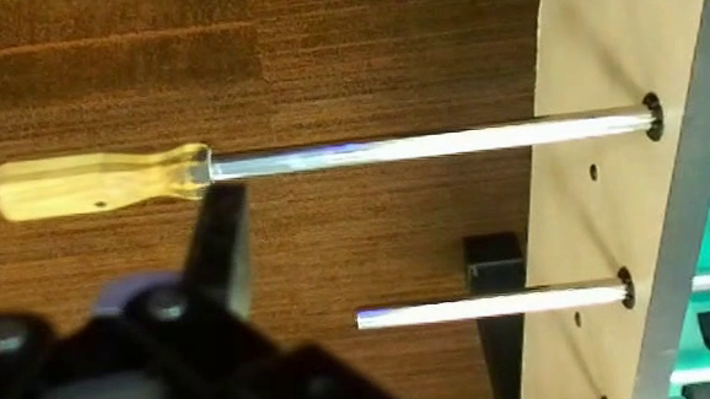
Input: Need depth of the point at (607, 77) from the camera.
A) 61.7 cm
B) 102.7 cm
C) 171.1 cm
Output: A
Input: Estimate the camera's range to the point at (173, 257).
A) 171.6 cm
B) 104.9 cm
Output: A
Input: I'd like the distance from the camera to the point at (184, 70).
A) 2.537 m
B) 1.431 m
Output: B
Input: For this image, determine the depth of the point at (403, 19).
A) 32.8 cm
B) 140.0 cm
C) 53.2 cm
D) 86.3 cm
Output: B
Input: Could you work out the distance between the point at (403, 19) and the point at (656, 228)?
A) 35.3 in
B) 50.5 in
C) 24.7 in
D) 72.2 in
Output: A
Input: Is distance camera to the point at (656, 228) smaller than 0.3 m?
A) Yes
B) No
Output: B
